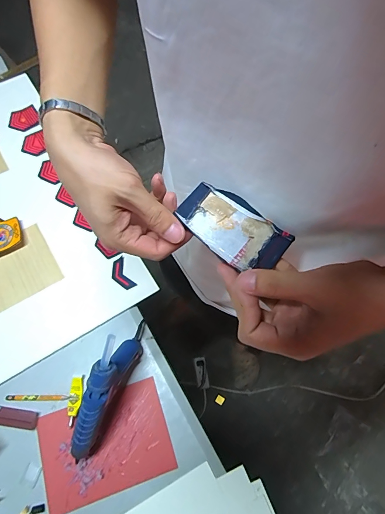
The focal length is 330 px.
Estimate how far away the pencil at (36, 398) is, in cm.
53.9
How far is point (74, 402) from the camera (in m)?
0.530
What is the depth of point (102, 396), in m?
0.469
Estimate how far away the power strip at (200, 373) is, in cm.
121.4
